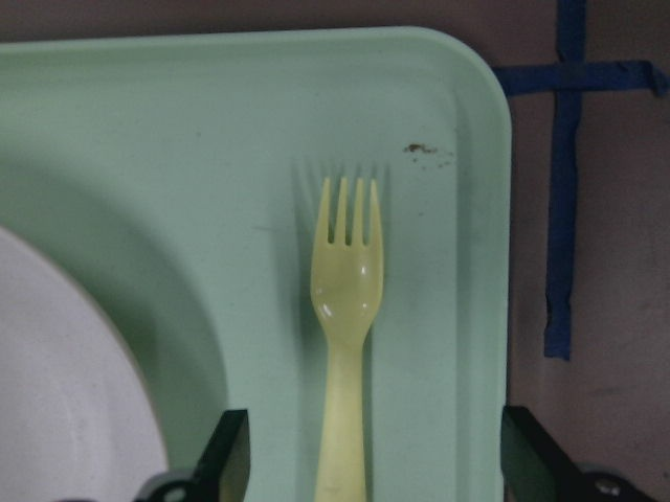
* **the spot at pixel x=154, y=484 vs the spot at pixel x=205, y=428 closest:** the spot at pixel x=154, y=484
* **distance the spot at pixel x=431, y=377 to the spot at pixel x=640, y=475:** 0.098 m
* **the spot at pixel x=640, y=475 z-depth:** 0.196 m
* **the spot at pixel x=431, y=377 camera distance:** 0.185 m
